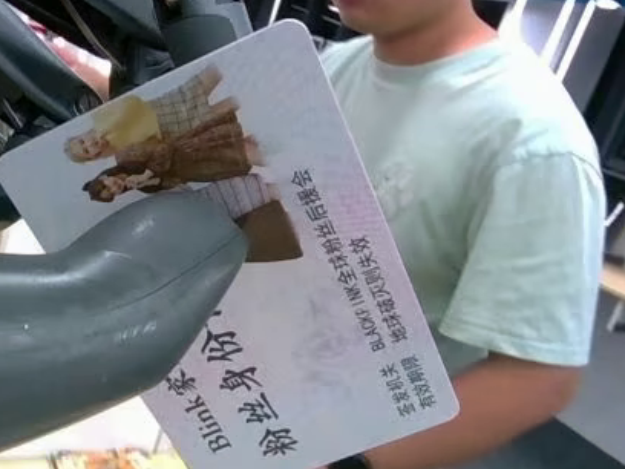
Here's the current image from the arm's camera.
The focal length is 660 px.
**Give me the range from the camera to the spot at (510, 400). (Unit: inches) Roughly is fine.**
25 in

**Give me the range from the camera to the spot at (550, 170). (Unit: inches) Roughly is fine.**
26 in

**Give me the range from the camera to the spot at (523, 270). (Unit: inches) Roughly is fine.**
25 in

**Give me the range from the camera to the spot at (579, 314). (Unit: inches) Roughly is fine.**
25 in

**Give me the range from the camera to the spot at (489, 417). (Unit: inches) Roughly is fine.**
25 in

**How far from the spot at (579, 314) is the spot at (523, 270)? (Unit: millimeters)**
63 mm

